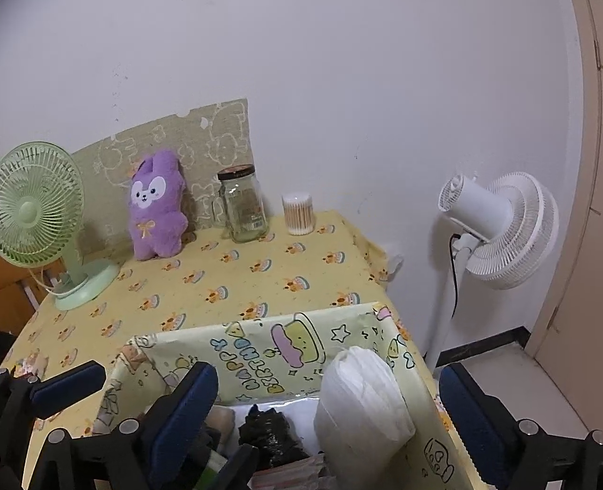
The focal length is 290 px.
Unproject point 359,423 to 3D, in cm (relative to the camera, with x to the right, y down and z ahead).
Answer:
(3.0, 9.3, 13.1)

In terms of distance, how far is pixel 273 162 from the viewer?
635mm

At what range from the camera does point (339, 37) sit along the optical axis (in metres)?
0.52

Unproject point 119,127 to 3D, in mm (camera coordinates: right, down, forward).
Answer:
(-425, -288, 544)

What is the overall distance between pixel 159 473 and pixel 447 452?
0.385 feet

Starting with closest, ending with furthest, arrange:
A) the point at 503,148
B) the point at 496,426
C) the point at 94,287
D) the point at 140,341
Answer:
the point at 496,426, the point at 140,341, the point at 94,287, the point at 503,148

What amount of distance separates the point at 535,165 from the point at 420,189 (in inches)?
17.56

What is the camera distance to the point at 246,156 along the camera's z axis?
0.62 metres

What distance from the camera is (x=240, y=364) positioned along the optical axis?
0.20 meters

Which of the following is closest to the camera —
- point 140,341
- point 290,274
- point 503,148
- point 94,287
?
point 140,341

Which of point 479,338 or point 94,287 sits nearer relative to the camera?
point 94,287

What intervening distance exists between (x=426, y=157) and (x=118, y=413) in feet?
2.47

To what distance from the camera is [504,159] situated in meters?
0.67

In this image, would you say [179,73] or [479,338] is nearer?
[179,73]

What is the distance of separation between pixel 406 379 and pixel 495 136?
2.592 feet

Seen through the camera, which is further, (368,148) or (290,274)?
(368,148)

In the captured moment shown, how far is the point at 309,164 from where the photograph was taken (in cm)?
64.7

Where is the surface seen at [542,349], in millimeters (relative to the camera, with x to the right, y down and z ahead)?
(1055, 421, 887)

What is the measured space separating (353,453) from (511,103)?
0.90 meters

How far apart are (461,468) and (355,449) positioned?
0.06 m

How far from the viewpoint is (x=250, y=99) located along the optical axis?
22.46 inches

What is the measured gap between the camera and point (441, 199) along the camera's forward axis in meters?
0.60

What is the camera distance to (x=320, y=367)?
206 mm
